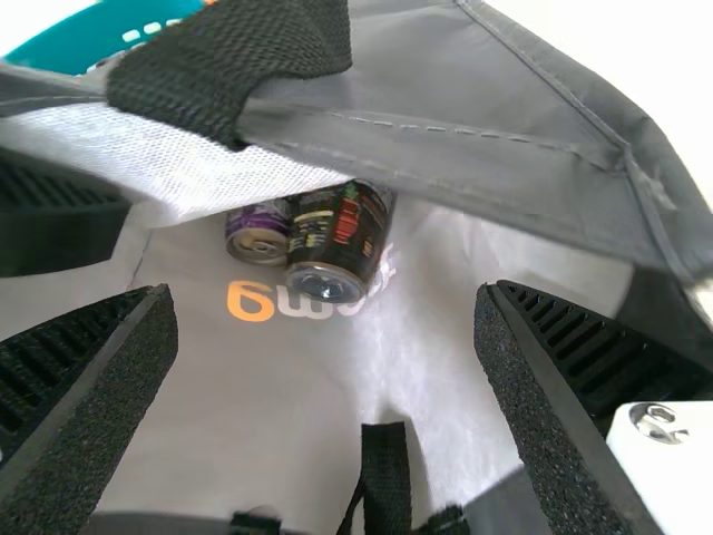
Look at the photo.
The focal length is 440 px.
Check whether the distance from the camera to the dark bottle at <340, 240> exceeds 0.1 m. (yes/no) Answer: yes
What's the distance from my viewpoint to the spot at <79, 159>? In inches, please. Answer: 4.9 in
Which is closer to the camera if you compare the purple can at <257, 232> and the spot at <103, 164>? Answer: the spot at <103, 164>
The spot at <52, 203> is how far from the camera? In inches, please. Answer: 4.5 in
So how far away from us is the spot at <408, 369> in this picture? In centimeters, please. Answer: 30.5 cm
